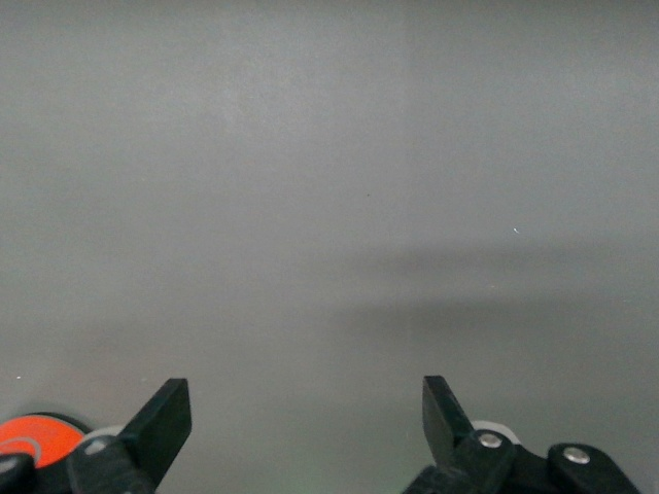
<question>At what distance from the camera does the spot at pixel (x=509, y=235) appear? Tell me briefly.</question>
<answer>The spot at pixel (x=509, y=235) has a depth from the camera of 500 millimetres.</answer>
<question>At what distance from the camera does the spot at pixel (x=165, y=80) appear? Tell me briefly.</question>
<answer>The spot at pixel (x=165, y=80) has a depth from the camera of 475 millimetres.</answer>
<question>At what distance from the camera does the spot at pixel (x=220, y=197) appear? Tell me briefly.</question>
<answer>The spot at pixel (x=220, y=197) has a depth from the camera of 504 millimetres.</answer>
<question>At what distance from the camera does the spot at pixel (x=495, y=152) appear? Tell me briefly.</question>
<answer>The spot at pixel (x=495, y=152) has a depth from the camera of 479 millimetres.</answer>
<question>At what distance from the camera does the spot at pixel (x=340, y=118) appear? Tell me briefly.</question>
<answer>The spot at pixel (x=340, y=118) has a depth from the camera of 477 millimetres.</answer>
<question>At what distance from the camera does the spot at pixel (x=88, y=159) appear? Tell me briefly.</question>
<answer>The spot at pixel (x=88, y=159) has a depth from the camera of 500 millimetres.</answer>
